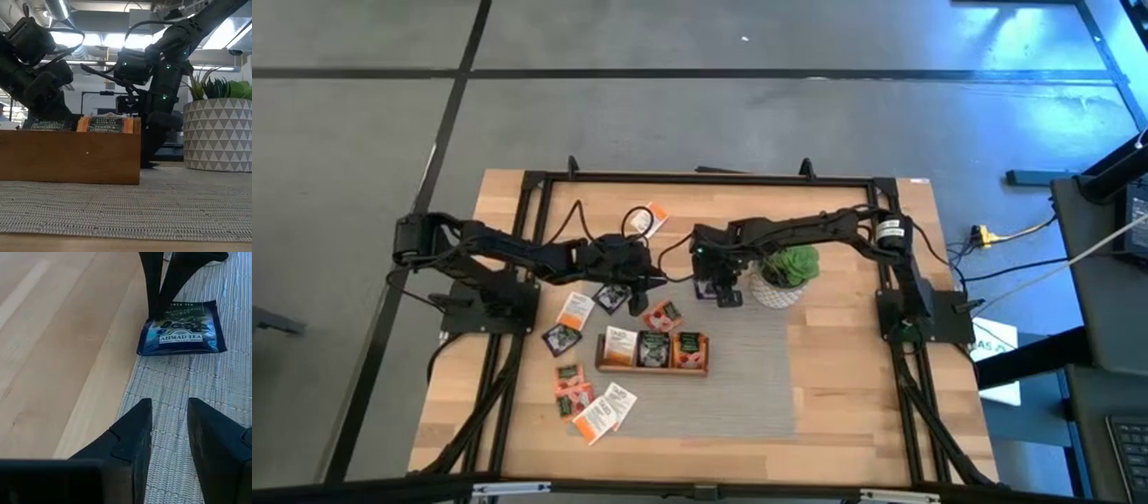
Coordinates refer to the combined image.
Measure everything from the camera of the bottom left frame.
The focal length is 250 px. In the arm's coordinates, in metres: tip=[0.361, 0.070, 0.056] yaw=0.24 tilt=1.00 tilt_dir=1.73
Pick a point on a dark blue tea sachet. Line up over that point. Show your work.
Dark blue tea sachet: at (181, 332)
Going straight down, the gripper lands at: (153, 454)
Error right in the image ≈ 0.024 m
Error up in the image ≈ 0.099 m
Image right, in the arm's axes = (cos(yaw), sin(yaw)) = (cos(0.24), sin(0.24)) = (0.971, 0.238)
Image up, in the arm's axes = (-sin(yaw), cos(yaw)) = (-0.238, 0.971)
Move = error right * image right + error up * image up = 0.024 * (0.971, 0.238) + 0.099 * (-0.238, 0.971) = (0.000, 0.102) m
Target = tip + move = (0.361, 0.070) + (0.000, 0.102) = (0.361, 0.172) m
Distance to move = sqrt(0.000^2 + 0.102^2) = 0.102 m
Lined up before moving (within 0.02 m)? 0.102 >= 0.02, so no
